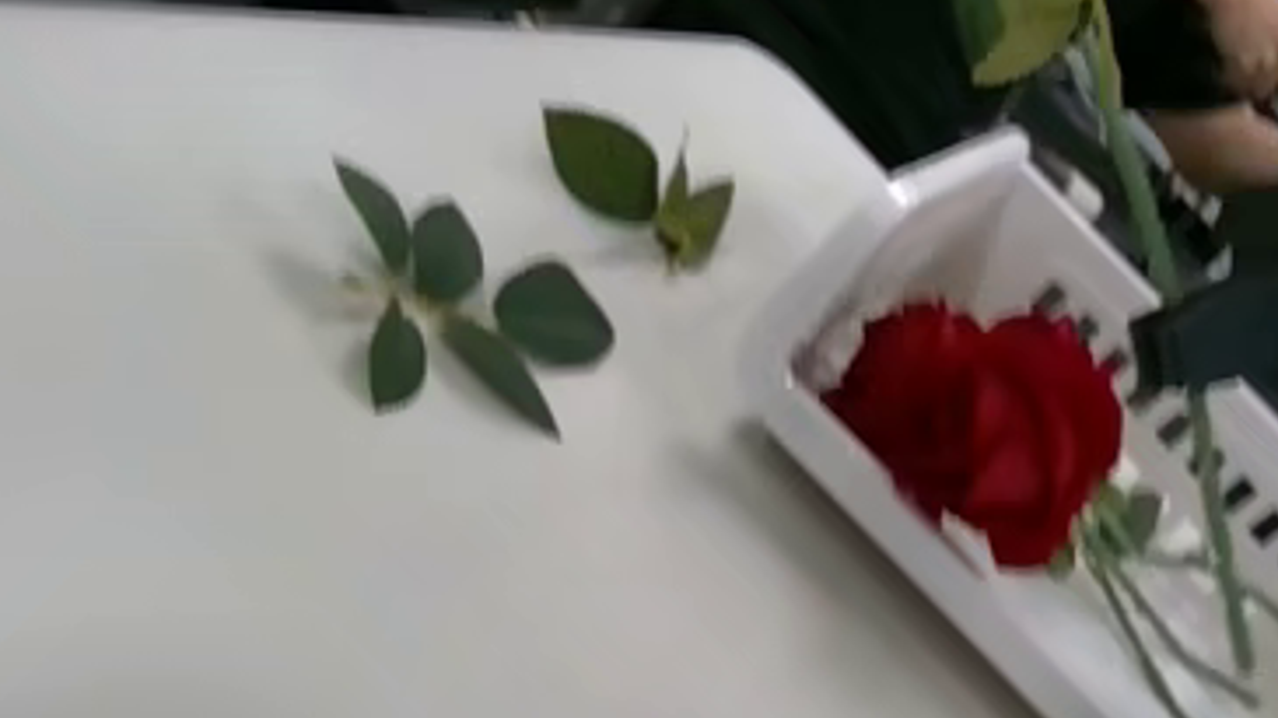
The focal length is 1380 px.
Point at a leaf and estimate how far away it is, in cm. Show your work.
Location: (600, 162)
Opposite edges: (554, 166), (656, 166)
Size in the image = 656 - 554 = 102 px
Actual size ~ 4.9 cm
Depth = focal length * actual size / size in the image = 1380 * 4.9 / 102 = 66.3 cm
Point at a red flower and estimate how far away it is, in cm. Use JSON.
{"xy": [1020, 436], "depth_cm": 54.7}
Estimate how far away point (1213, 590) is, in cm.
78.7
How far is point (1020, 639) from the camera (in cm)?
56.0
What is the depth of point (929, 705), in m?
0.556
